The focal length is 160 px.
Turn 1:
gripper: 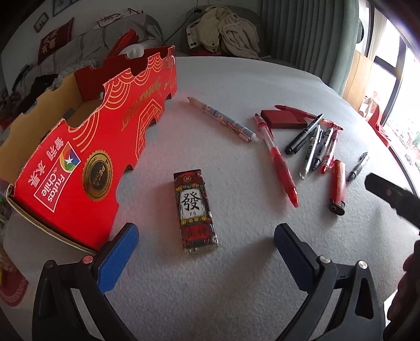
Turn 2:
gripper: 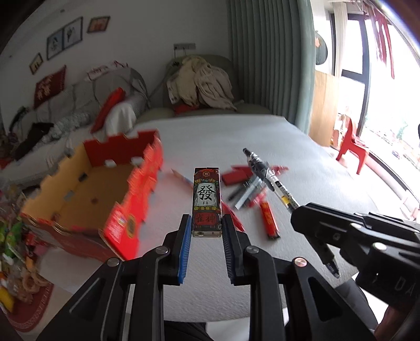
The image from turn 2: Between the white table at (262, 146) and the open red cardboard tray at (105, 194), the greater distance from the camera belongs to the white table.
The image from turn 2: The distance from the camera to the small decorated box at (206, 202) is 0.131 m.
